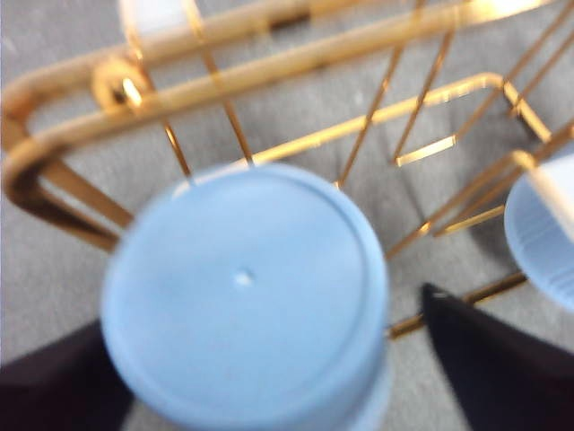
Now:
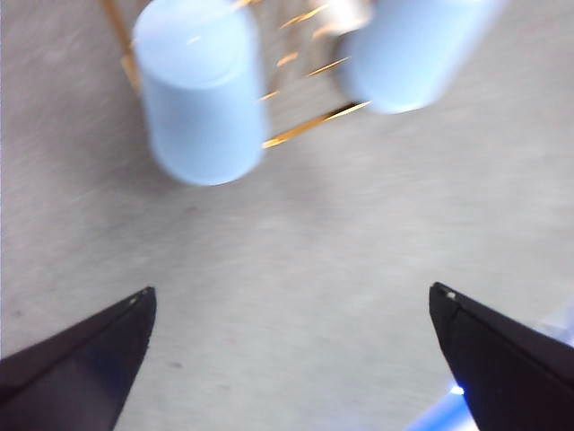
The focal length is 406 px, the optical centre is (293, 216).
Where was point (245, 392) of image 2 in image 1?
out of view
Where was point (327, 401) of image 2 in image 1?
out of view
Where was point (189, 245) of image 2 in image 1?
out of view
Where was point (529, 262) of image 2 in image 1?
out of view
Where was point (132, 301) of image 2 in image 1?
on the gripper
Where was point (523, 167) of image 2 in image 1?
out of view
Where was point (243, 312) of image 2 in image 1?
out of view
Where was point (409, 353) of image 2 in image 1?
out of view
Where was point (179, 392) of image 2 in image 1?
out of view
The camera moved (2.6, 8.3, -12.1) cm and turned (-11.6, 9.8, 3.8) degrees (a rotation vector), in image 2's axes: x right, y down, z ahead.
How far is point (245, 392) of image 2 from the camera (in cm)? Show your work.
Match in image 1: out of view, so can't triangulate
Depth: about 32.4 cm
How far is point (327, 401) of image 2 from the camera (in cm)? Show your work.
Match in image 1: out of view, so can't triangulate
Depth: about 33.1 cm
